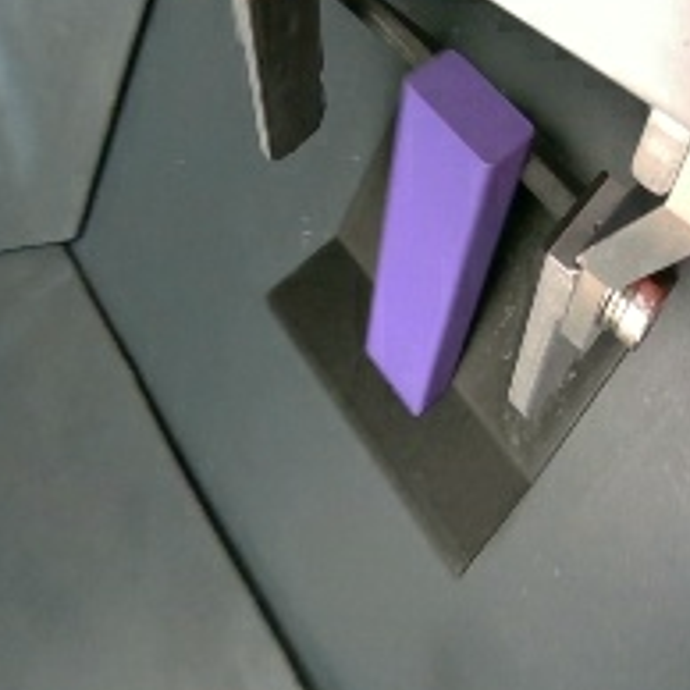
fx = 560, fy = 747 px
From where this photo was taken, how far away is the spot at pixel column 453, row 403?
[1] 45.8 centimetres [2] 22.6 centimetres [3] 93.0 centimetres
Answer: [2]
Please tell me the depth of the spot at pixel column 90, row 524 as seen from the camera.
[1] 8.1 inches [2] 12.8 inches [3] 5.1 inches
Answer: [2]
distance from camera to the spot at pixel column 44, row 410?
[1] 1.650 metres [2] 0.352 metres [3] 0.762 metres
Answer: [2]
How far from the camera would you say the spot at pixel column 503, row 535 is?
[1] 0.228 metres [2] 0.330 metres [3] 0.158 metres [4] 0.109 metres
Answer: [1]
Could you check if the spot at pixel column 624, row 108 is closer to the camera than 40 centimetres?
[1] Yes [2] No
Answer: [1]
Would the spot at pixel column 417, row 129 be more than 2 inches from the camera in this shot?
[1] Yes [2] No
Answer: [1]
